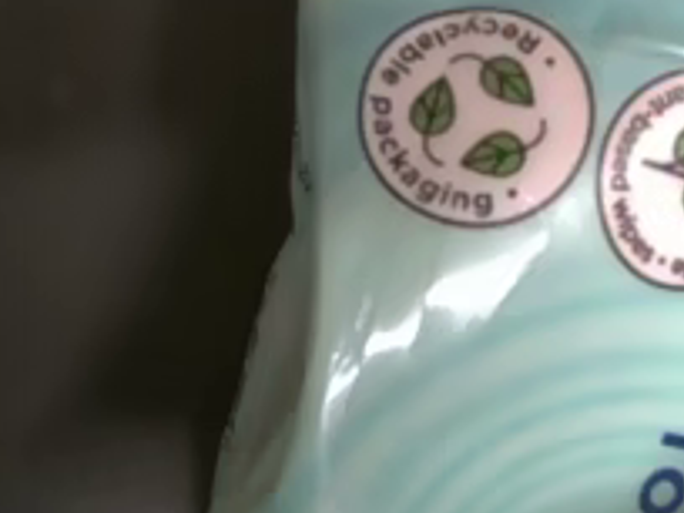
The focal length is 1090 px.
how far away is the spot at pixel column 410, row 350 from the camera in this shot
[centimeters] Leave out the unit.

7.4

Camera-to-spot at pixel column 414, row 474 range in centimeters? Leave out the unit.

7.5

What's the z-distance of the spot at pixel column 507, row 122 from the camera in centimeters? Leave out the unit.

7.1

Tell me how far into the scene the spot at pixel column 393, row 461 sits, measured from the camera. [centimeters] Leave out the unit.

7.5

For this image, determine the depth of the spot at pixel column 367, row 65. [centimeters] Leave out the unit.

7.2

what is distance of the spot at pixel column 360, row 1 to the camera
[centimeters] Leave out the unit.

7.2

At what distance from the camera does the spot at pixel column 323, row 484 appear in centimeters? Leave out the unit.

7.5

